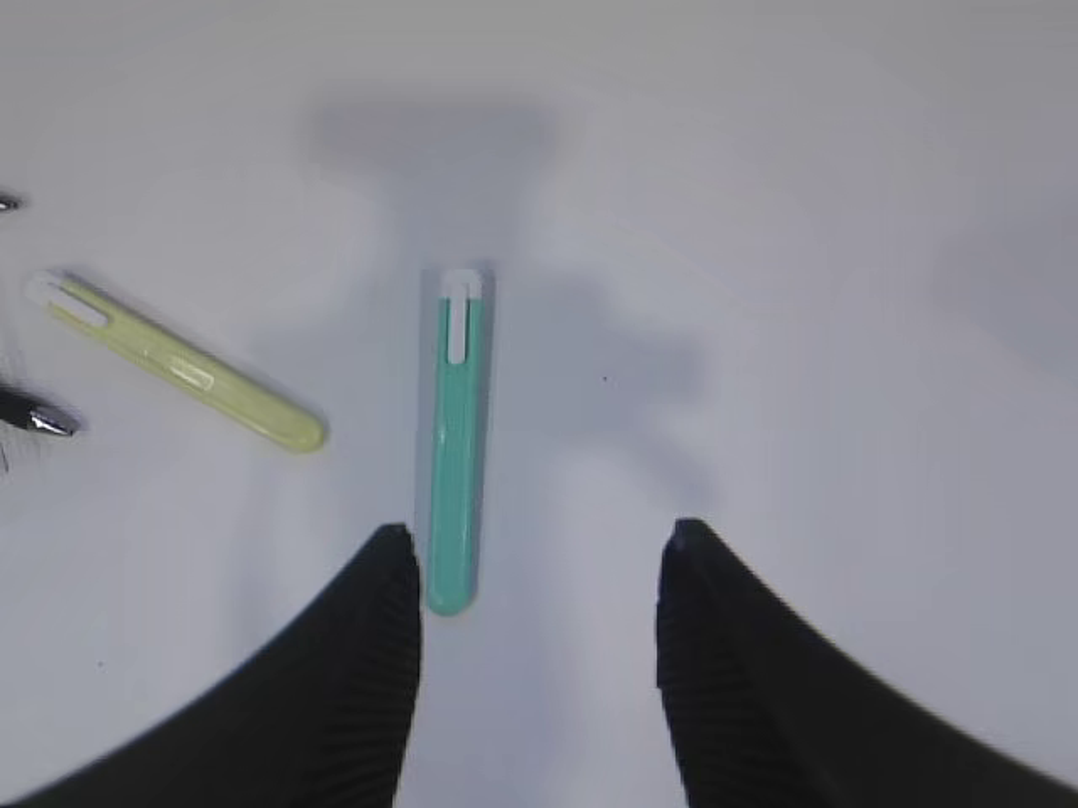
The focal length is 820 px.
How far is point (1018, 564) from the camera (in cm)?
28.7
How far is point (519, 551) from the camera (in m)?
0.30
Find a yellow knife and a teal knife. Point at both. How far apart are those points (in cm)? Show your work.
Yellow knife: at (177, 361), depth ≈ 31.2 cm
Teal knife: at (457, 438), depth ≈ 29.9 cm
Gap in the image plane ≈ 11.0 cm
Depth gap = 31.2 − 29.9 = 1.3 cm
Total distance = √(gap in the image plane² + depth gap²) = √(11.0² + 1.3²) = 11.1 cm
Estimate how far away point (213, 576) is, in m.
0.31
